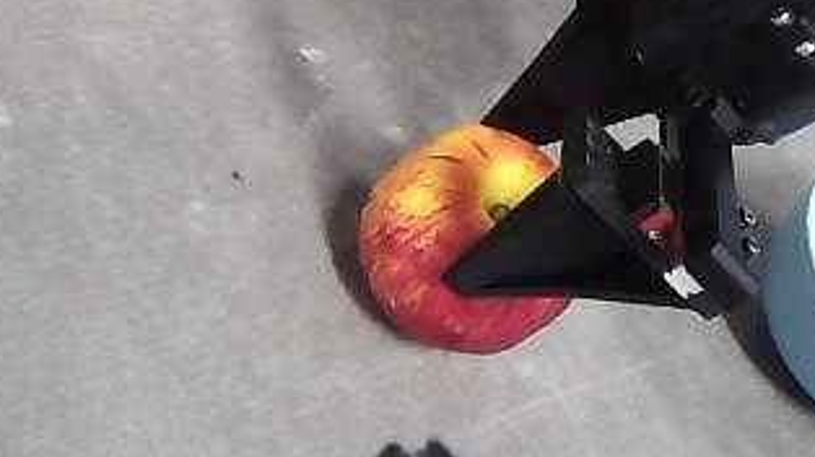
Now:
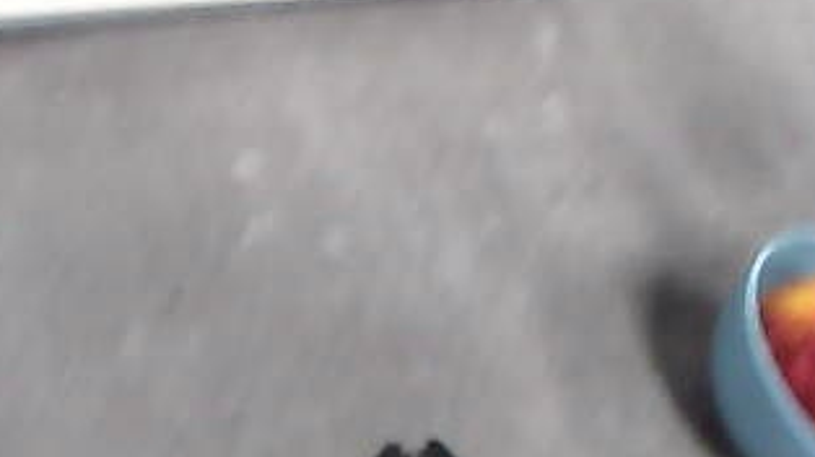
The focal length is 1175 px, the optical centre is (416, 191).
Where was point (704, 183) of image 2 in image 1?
hidden
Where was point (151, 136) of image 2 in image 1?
[221, 17]
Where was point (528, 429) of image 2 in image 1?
[575, 328]
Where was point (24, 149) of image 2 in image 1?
[98, 19]
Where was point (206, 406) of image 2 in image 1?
[262, 277]
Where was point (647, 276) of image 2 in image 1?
hidden
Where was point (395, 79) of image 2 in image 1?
out of view
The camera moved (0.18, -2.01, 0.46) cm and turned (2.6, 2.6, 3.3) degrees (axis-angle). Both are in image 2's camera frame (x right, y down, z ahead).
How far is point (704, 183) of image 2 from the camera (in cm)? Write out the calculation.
Match in image 1: hidden, so can't triangulate
Depth by eye ~ 58.0 cm
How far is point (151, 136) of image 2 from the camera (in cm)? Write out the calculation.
Match in image 1: (221, 17)
Lens distortion: small
Corrected for the turn = (221, 17) rotated by (-2.6, -2.6, -3.3) degrees = (159, 83)
Shift in y = 83 - 136 = -53 px
Pixels from centre = 83 - 191 = -108 px
Depth = (focal length * move down - pixels from centre * move ahead) / shift = (1175 * (-2.01) - (-108) * 0.46) / (-53) = (-2361.75 - (-49.68)) / (-53) = -2312.07 / (-53) = 43.6 cm
